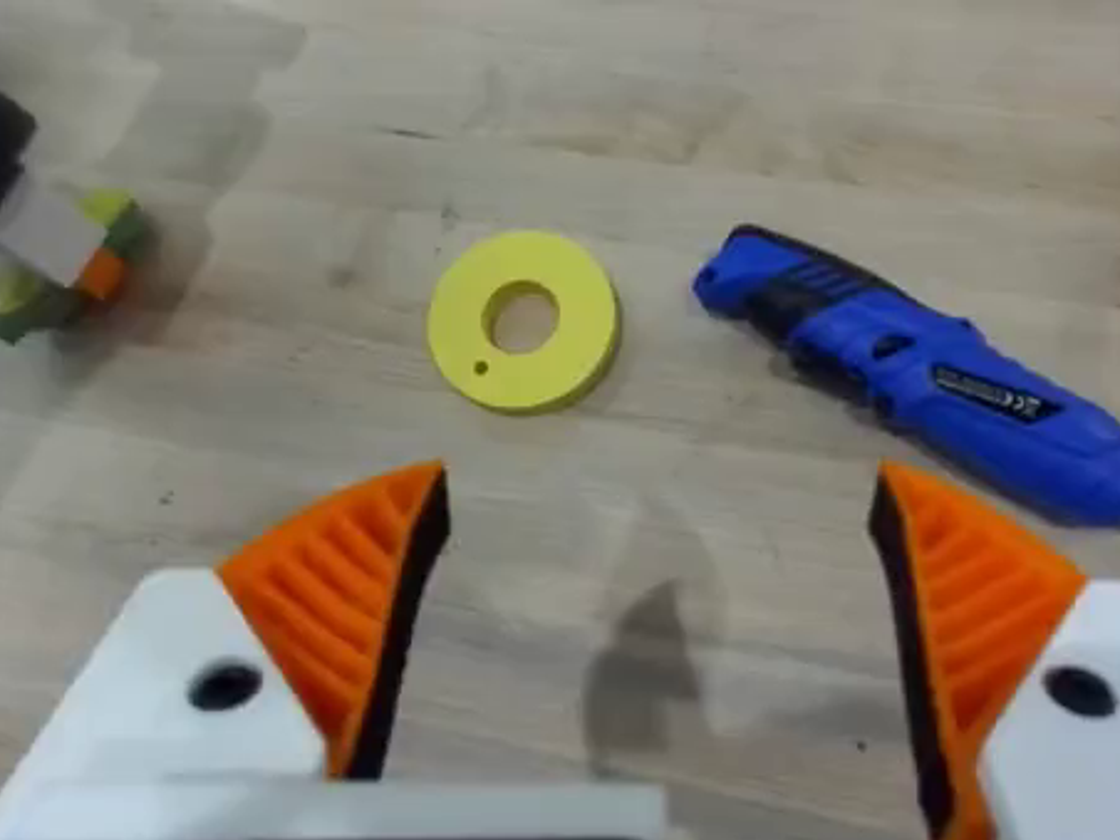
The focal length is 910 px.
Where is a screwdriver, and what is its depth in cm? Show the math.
Pixel: (930, 380)
Edges: (924, 444), (986, 342)
Size in pixels = sqrt((986 - 924)^2 + (444 - 342)^2) = 119 px
True size ≈ 4.9 cm
Distance from the camera = focal length * true size / size in pixels = 910 * 4.9 / 119 = 37.5 cm
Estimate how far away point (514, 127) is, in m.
0.474
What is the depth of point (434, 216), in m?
0.464
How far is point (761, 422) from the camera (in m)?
0.418
